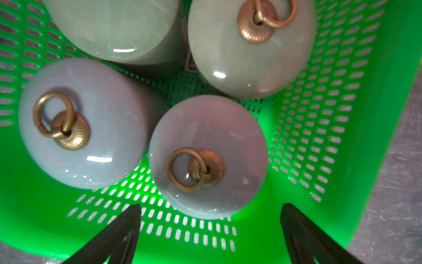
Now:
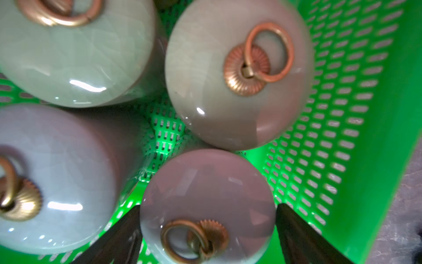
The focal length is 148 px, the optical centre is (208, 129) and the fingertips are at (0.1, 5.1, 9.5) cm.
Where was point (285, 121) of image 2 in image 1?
[289, 73]
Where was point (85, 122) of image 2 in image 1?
[122, 75]
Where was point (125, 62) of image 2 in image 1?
[157, 19]
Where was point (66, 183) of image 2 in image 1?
[109, 121]
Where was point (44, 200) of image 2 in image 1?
[92, 132]
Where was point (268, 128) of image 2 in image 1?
[274, 77]
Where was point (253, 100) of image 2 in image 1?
[262, 48]
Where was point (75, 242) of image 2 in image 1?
[113, 180]
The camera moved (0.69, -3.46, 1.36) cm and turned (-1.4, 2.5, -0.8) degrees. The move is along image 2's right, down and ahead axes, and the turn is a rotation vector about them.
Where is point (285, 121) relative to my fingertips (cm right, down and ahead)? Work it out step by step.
In image 1: (289, 73)
Lens distortion: small
Without the rotation = (289, 73) rotated by (1.4, -2.5, 0.8) degrees = (282, 71)
Parallax in y = 71 - 121 = -50 px
Pixels from centre = 71 - 129 = -58 px
Depth = (focal length × move down - pixels from centre × move ahead) / parallax = (148 × (-3.46) - (-58) × 1.36) / (-50) = (-512.08 - (-78.88)) / (-50) = -433.2 / (-50) = 8.7 cm
Right of the camera = (x - centre x) × depth / focal length = (285 - 208) × 8.7 / 148 = 4.5 cm
Down from the camera = (y - centre y) × depth / focal length = (121 - 129) × 8.7 / 148 = -0.5 cm
From the fingertips = (right, down, depth) - fingertips = (4.5, -0.5, 8.7) - (0.1, 5.1, 9.5) = (4.4, -5.6, -0.8) cm
Is that point where the fingertips would close? no
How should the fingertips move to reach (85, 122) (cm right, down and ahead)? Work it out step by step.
In image 1: (122, 75)
Lens distortion: small
Without the rotation = (122, 75) rotated by (1.4, -2.5, 0.8) degrees = (113, 68)
Parallax in y = 68 - 122 = -54 px
Pixels from centre = 68 - 129 = -61 px
Depth = (focal length × move down - pixels from centre × move ahead) / parallax = (148 × (-3.46) - (-61) × 1.36) / (-54) = (-512.08 - (-82.96)) / (-54) = -429.12 / (-54) = 7.9 cm
Right of the camera = (x - centre x) × depth / focal length = (85 - 208) × 7.9 / 148 = -6.6 cm
Down from the camera = (y - centre y) × depth / focal length = (122 - 129) × 7.9 / 148 = -0.4 cm
From the fingertips = (right, down, depth) - fingertips = (-6.6, -0.4, 7.9) - (0.1, 5.1, 9.5) = (-6.7, -5.5, -1.6) cm
Is that point where the fingertips would close? no
